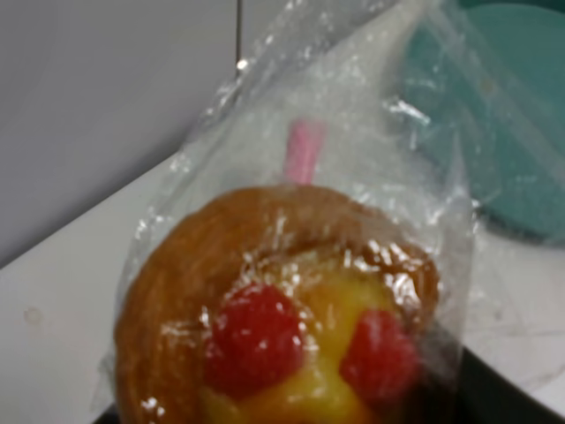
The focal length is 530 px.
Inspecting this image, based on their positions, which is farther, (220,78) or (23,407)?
(220,78)

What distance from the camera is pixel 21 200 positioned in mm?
309

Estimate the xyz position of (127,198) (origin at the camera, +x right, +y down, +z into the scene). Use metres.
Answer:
(-0.105, -0.011, 0.353)

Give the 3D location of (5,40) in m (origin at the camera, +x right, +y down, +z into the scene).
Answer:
(-0.119, -0.074, 0.229)

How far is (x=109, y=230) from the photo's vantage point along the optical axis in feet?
1.115

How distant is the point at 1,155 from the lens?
0.275 meters

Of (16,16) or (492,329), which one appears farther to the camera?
(492,329)

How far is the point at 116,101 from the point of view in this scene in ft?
1.028

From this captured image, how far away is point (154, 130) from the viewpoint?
362 mm

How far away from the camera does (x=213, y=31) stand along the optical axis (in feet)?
1.122

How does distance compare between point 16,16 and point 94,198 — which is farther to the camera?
point 94,198

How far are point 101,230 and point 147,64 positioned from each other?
0.107 m

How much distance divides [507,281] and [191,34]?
0.258 m

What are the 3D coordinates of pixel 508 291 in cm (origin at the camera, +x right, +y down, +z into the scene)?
(14.6, 5.0, 35.6)

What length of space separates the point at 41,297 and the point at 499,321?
0.914 ft

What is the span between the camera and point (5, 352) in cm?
29.0

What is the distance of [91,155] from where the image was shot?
329 millimetres

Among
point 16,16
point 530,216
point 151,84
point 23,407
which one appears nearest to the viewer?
point 16,16

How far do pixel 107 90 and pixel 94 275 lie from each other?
0.358 ft

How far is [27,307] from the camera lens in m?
0.304

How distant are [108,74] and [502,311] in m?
0.279

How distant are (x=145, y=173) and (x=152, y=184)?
0.026 metres

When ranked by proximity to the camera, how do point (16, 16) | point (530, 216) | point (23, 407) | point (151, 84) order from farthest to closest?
point (530, 216)
point (151, 84)
point (23, 407)
point (16, 16)
